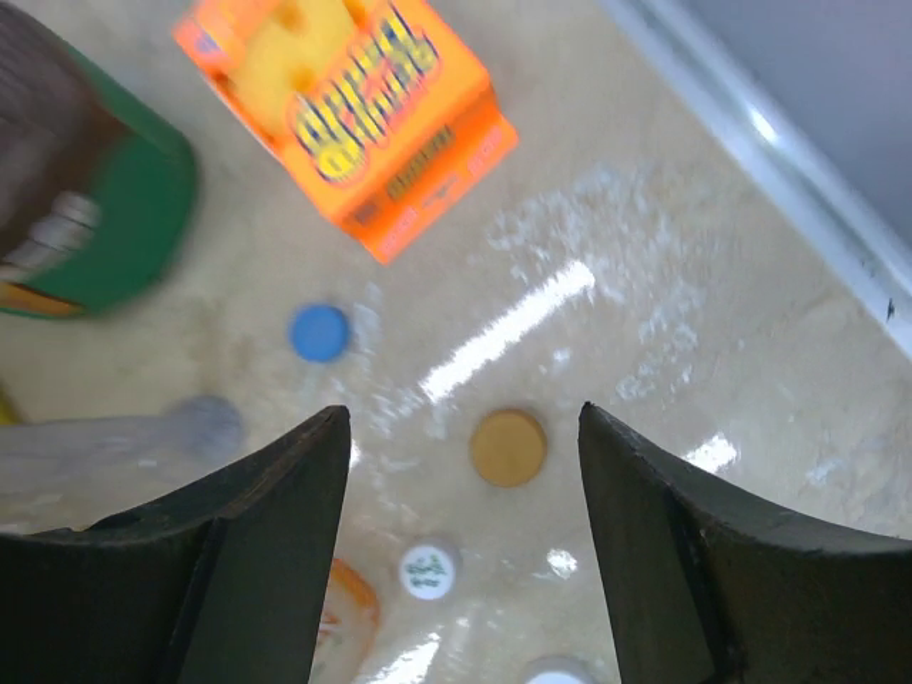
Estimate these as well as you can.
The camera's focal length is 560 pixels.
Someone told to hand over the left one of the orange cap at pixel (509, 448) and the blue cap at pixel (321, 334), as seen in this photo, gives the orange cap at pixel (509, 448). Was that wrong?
yes
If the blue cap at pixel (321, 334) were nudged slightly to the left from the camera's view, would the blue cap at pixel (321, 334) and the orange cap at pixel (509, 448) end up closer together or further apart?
further apart
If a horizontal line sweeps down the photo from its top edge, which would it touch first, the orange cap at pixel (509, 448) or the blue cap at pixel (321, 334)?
the blue cap
